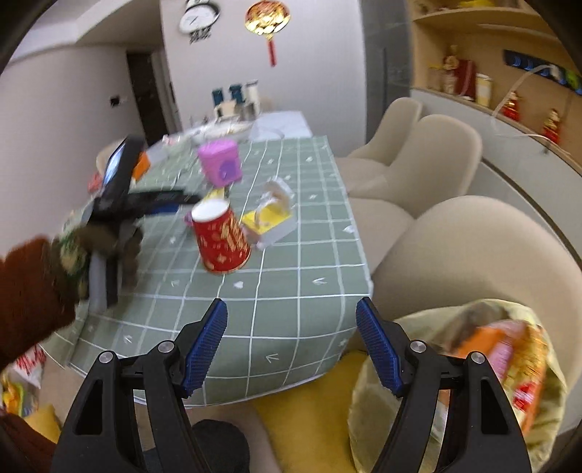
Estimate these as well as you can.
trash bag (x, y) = (381, 395)
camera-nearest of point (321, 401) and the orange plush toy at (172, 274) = can't see any orange plush toy
